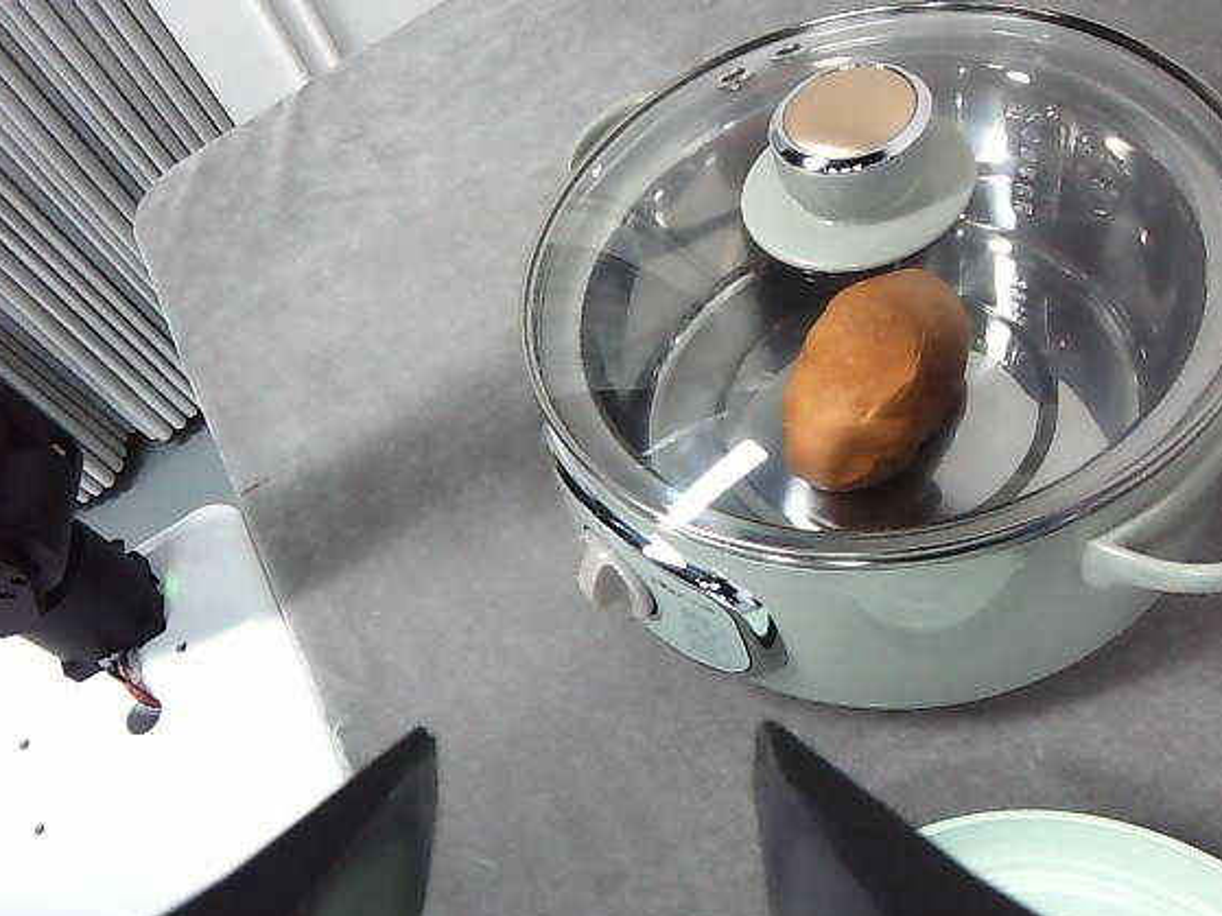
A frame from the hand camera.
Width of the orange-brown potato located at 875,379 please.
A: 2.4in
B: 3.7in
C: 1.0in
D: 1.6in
A
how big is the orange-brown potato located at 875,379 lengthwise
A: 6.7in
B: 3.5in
B
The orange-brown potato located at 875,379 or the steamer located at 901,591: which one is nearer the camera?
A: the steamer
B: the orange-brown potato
A
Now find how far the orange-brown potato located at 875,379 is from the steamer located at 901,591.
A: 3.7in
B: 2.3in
A
